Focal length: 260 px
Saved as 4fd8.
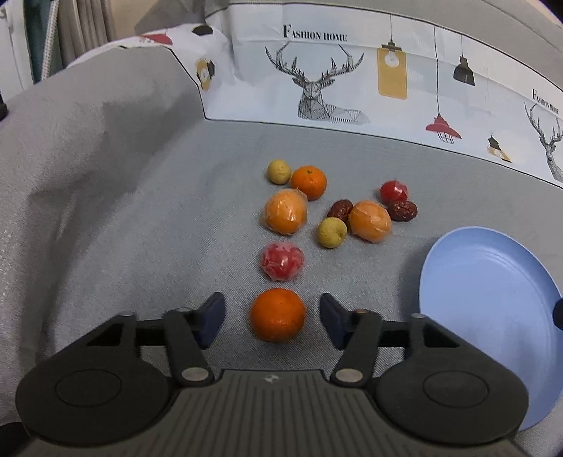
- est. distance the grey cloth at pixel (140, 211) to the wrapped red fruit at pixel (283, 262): 7 in
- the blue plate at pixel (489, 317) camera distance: 6 in
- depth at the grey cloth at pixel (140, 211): 10 in
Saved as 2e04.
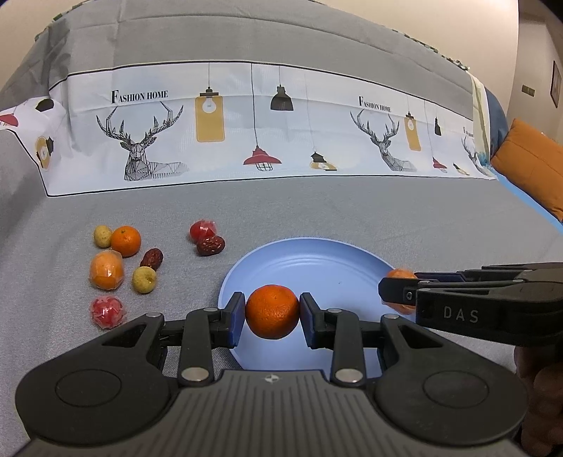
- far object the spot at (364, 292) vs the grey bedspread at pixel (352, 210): The grey bedspread at pixel (352, 210)
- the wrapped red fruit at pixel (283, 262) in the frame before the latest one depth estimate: 8 in
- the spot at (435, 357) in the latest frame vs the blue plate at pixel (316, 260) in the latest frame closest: The spot at (435, 357) in the latest frame
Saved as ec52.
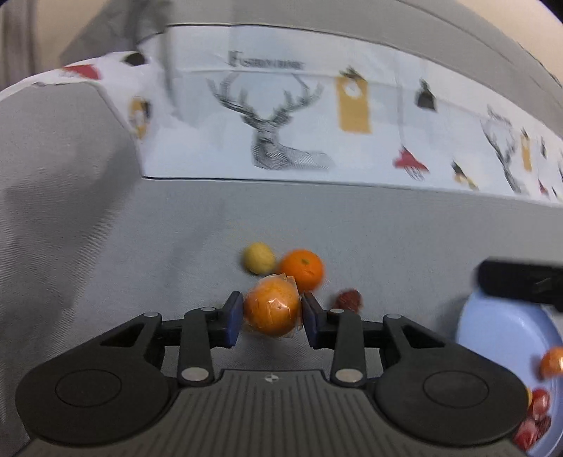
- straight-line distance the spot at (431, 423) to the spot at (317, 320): 3 in
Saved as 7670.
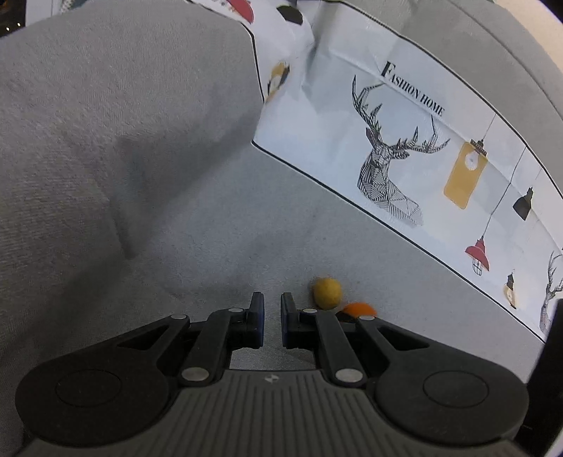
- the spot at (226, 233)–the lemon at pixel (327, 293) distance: 4 in
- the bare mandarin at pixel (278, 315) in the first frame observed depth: 6 in
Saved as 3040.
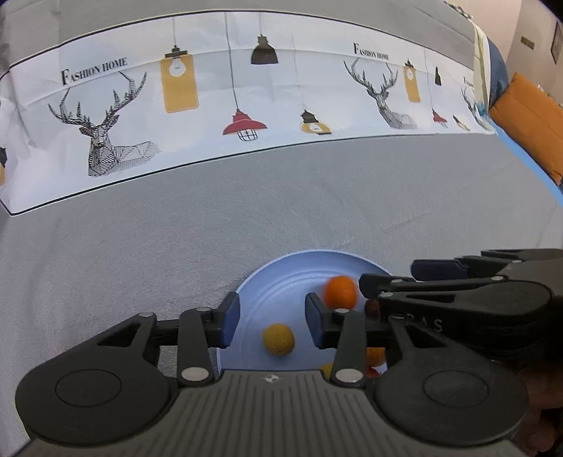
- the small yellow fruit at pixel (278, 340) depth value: 8 in
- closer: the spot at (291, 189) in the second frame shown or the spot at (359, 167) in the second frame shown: The spot at (291, 189) in the second frame shown
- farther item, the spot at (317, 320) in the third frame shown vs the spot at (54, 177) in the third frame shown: The spot at (54, 177) in the third frame shown
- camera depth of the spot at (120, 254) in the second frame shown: 10 in
